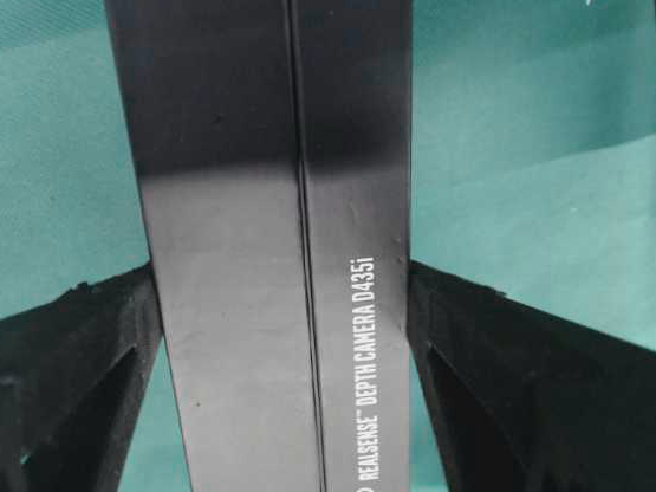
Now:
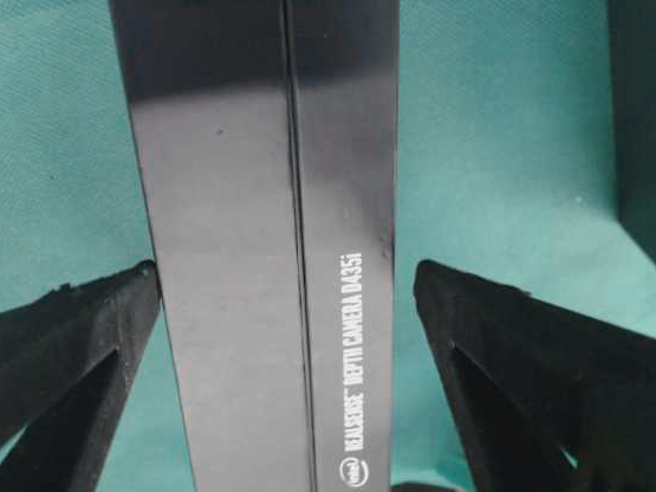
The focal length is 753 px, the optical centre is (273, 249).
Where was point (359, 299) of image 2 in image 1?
moved
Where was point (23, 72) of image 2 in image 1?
[22, 98]
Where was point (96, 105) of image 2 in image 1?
[93, 128]
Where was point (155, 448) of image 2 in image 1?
[162, 463]
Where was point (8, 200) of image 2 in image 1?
[11, 222]
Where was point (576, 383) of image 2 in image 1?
on the gripper
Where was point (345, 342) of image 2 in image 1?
moved
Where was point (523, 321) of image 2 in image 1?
on the gripper
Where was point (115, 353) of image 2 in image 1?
on the gripper
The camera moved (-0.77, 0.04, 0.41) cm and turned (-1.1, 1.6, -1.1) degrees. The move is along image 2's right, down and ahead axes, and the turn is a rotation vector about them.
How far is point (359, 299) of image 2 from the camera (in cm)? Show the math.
Match in image 1: it moved, so can't triangulate
Depth ~ 16.1 cm
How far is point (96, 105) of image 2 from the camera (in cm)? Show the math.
Match in image 1: (93, 128)
Lens distortion: small
Without the rotation = (93, 128) rotated by (1.1, -1.6, 1.1) degrees = (73, 109)
Shift in x = 73 - 96 = -23 px
Pixels from centre = 73 - 273 = -200 px
Depth = (focal length * move right - pixels from centre * move ahead) / shift = (753 * (-0.77) - (-200) * 0.41) / (-23) = (-579.81 - (-82)) / (-23) = -497.81 / (-23) = 21.6 cm
